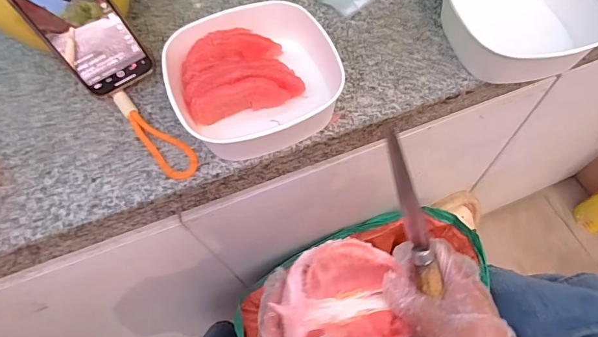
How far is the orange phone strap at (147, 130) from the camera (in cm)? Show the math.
Edge pixels: (112, 94), (193, 176)
Physical span: about 11.7 cm
Span in the image = sqrt((193 - 112)^2 + (176 - 94)^2) = 115 px
Focal length: about 370 px
Depth = focal length * physical span / span in the image = 370 * 11.7 / 115 = 37.6 cm
